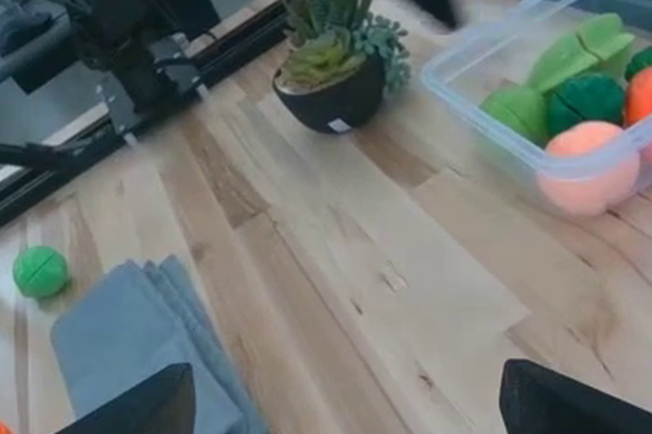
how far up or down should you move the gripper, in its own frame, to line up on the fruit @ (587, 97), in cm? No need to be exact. Move 4 centimetres up.
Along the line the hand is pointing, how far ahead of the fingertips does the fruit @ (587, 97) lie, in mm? Around 278 millimetres forward.
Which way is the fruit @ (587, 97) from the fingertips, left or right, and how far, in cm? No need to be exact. Should be 17 centimetres right.
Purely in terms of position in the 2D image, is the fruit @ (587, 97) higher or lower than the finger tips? The fruit @ (587, 97) is higher in the 2D image.
